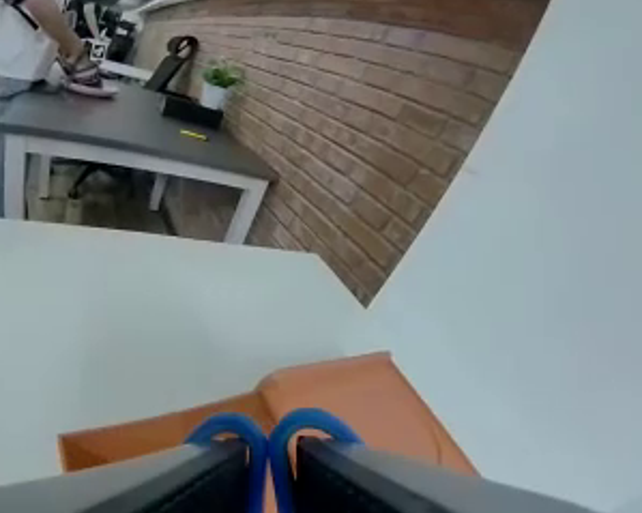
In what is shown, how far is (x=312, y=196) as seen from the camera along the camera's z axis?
36.75 inches

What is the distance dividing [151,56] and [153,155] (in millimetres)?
3098

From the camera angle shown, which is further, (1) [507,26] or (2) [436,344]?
(1) [507,26]

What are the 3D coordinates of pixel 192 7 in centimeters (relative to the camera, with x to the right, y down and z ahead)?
(-90.4, -190.7, 200.0)

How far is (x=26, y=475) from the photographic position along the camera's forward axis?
0.411 feet

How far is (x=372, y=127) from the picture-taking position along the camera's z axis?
0.788 metres

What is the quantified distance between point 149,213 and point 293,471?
81.60 inches

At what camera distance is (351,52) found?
2.789ft

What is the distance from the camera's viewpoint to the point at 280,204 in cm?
104.7

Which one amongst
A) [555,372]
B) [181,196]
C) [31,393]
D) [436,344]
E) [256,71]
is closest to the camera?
[31,393]

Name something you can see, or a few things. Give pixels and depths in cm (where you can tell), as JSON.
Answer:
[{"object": "scissors", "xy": [271, 468]}, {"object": "orange container", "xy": [355, 396], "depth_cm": 23.4}]

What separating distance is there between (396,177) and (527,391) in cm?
52.5

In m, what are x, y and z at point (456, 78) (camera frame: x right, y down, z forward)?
(0.291, -0.374, 0.629)

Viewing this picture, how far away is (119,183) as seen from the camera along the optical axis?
1.944 m

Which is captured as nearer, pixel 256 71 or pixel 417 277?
pixel 417 277

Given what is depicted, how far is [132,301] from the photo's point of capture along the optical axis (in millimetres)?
294

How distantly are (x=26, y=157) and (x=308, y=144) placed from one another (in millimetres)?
770

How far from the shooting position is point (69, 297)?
0.254 meters
